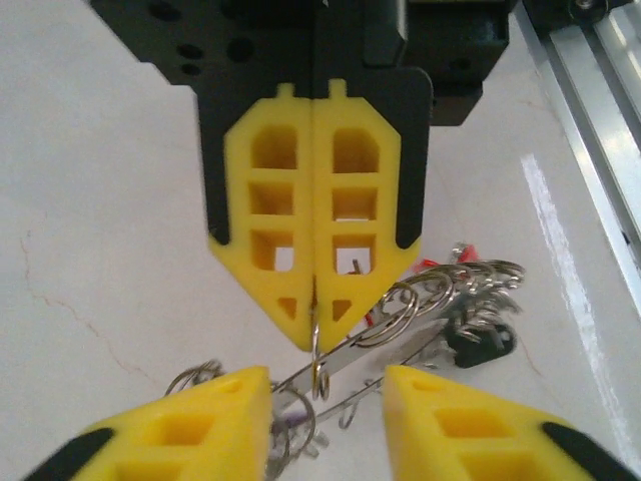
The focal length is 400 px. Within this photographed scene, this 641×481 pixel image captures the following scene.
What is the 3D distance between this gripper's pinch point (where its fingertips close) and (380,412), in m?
0.18

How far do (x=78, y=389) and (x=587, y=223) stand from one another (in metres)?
0.40

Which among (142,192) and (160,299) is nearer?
(160,299)

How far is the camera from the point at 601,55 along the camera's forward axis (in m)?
0.29

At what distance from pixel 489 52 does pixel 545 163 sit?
0.20m

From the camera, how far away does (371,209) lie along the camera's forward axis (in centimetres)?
9.7

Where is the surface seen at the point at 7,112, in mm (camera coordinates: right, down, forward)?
(-357, -145, 444)

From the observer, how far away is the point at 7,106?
448mm

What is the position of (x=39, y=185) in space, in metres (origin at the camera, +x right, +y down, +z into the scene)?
(-0.286, -0.055, 0.396)

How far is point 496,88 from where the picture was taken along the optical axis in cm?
30.1

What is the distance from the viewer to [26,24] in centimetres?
48.6

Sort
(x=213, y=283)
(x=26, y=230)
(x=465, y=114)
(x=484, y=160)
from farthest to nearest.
(x=26, y=230) > (x=213, y=283) > (x=484, y=160) > (x=465, y=114)

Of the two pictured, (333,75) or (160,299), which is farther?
(160,299)

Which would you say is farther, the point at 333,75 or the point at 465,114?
the point at 465,114

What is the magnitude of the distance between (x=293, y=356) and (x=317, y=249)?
0.673 ft

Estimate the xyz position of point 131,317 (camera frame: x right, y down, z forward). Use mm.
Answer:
(-156, 64, 323)

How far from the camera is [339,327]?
0.316ft

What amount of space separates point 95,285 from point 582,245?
1.244 feet

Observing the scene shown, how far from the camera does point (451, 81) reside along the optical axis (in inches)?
4.74

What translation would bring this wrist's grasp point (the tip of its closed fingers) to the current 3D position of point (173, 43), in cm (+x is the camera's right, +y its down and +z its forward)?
(-3.8, -8.3, 0.3)

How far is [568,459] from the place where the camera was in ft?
0.18

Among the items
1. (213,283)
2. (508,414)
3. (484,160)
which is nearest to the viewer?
(508,414)

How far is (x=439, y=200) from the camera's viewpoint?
0.938ft

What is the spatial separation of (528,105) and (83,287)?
394 mm

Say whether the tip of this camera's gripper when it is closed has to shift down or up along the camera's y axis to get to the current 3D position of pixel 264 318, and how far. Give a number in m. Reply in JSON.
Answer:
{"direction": "down", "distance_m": 0.023}

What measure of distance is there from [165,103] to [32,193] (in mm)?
165

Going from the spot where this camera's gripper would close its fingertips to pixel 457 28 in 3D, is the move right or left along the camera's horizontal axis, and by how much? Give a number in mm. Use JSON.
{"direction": "right", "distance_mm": 34}
